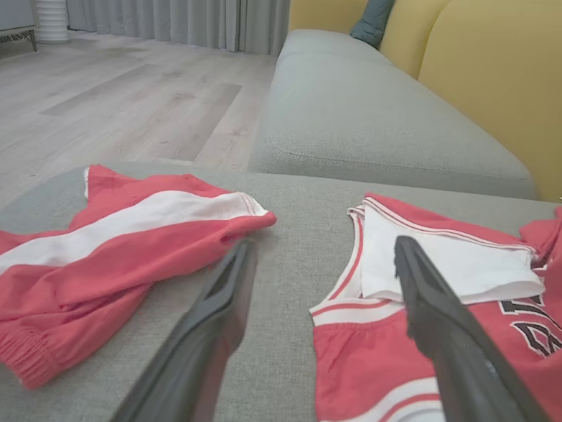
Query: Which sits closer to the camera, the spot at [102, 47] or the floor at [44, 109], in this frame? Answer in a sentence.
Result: The nearer to the camera, of the spot at [102, 47] and the floor at [44, 109], is the floor at [44, 109].
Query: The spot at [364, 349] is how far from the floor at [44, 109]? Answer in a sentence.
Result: The direct distance between the floor at [44, 109] and the spot at [364, 349] works out to 185.1 cm.
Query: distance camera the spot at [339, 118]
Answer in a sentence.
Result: Relative to the camera, the spot at [339, 118] sits at a depth of 69.4 cm.
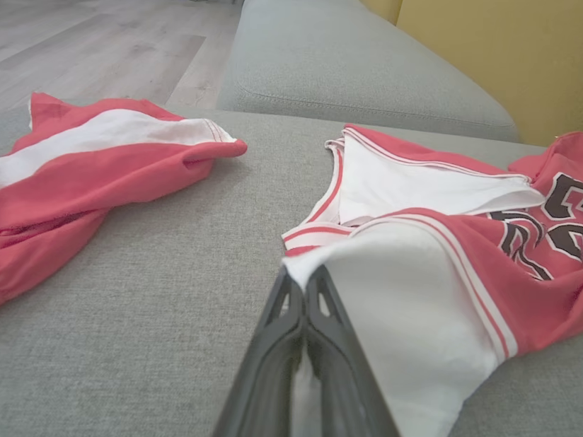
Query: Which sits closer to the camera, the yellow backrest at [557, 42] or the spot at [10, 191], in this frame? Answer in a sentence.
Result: The nearer to the camera, of the yellow backrest at [557, 42] and the spot at [10, 191], is the spot at [10, 191].
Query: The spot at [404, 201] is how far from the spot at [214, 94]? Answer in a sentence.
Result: The direct distance between the spot at [214, 94] and the spot at [404, 201] works out to 132.5 cm.
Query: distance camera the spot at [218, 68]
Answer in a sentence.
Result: Relative to the camera, the spot at [218, 68] sits at a depth of 170.0 cm.
